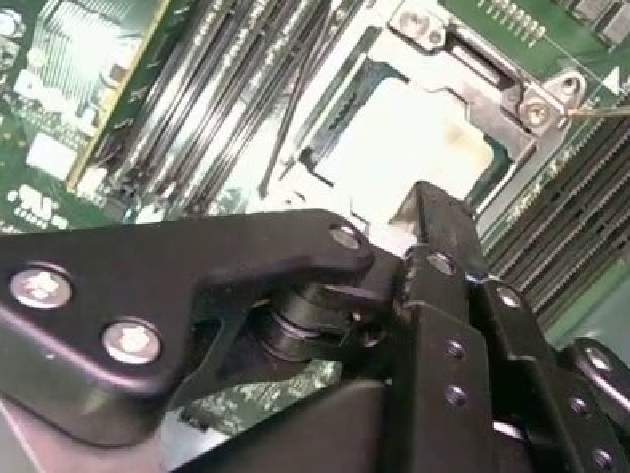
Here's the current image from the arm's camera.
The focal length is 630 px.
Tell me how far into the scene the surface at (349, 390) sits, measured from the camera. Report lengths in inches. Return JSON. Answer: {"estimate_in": 3.3}
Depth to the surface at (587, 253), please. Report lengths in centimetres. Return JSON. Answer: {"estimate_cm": 21.5}
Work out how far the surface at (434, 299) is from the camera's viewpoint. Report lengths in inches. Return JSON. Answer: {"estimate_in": 4.3}
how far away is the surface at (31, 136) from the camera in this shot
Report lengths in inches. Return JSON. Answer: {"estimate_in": 8.7}
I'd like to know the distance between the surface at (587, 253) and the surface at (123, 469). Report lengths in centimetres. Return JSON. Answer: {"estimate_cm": 18.8}
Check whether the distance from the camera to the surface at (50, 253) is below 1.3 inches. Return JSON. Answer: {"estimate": false}
